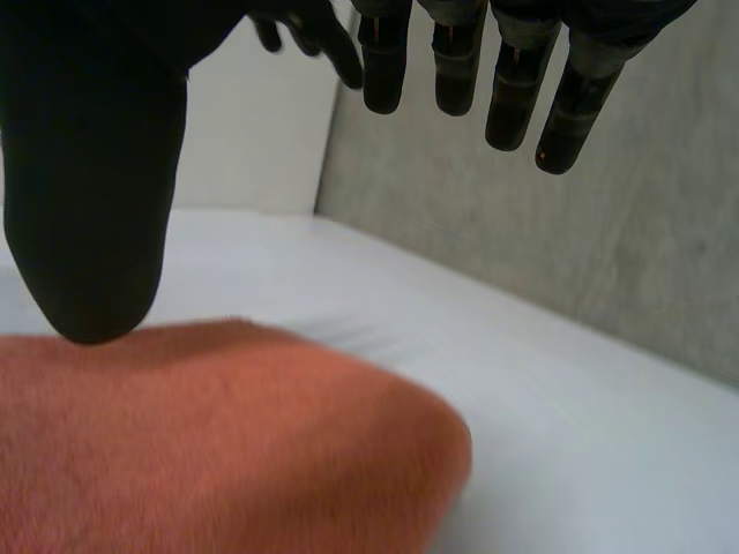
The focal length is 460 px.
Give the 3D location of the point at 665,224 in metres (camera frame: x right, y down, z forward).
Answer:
(0.381, -0.062, 0.572)

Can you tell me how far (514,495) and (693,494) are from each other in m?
0.16

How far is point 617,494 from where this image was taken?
0.31 metres

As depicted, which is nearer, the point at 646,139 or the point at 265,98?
the point at 646,139

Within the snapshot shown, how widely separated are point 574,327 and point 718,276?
178mm

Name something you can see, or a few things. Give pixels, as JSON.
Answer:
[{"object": "towel", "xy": [209, 451]}]

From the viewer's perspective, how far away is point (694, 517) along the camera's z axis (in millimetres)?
305

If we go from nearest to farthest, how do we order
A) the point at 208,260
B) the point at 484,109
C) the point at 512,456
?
the point at 512,456 → the point at 208,260 → the point at 484,109

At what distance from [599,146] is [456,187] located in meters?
0.23

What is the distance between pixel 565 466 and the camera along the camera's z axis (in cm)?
32.4

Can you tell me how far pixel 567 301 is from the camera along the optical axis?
0.66 metres

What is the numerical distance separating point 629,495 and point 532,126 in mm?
525

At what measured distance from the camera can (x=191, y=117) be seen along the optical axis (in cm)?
69.6

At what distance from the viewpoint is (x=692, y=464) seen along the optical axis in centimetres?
37.3

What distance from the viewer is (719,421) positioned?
47.9 cm

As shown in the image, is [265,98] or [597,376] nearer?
[597,376]

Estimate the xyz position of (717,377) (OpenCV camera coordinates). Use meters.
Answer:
(0.428, 0.127, 0.547)

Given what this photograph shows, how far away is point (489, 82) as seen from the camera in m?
0.71
